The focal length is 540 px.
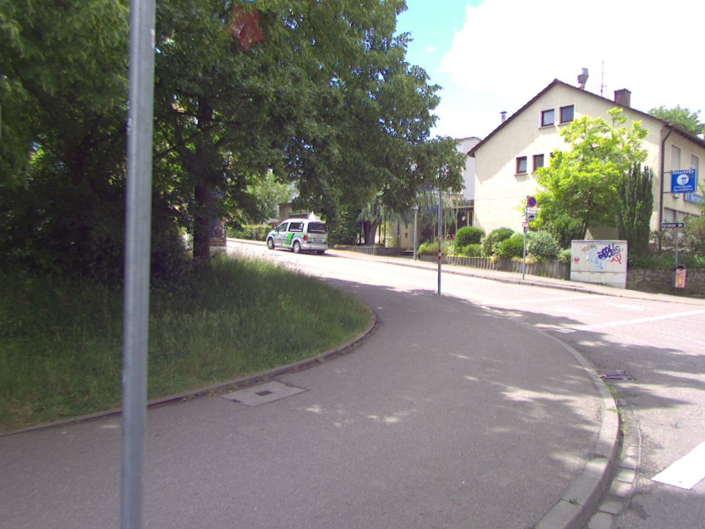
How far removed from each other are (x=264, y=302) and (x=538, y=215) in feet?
61.9

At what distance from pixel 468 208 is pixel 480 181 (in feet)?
8.67

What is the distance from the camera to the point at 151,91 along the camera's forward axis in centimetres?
179

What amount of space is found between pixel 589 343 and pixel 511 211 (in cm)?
2192

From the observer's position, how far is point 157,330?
690 cm

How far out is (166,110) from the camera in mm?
1761

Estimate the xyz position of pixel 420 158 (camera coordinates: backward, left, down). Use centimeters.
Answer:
(-1090, -138, -206)

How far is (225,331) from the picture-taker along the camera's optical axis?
7.02m

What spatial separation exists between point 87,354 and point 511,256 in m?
20.4

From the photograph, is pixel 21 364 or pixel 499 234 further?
pixel 499 234

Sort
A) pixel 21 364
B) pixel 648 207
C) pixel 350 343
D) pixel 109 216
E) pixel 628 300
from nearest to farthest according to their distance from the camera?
pixel 21 364
pixel 350 343
pixel 109 216
pixel 628 300
pixel 648 207

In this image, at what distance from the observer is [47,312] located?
24.1 ft

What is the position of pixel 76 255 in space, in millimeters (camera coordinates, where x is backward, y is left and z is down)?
(-8892, 4583, -144)

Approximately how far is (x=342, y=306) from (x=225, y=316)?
202 centimetres

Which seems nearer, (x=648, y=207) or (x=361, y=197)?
(x=361, y=197)

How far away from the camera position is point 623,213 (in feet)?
70.3

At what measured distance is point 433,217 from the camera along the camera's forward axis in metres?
31.4

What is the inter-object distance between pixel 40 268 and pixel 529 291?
13742mm

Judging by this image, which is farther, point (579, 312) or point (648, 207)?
point (648, 207)

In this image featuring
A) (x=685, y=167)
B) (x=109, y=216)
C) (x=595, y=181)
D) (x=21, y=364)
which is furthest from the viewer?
(x=685, y=167)

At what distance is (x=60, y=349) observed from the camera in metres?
6.43

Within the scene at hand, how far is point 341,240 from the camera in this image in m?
33.0

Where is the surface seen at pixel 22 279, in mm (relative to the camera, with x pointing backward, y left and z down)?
(-8269, 5104, 228)
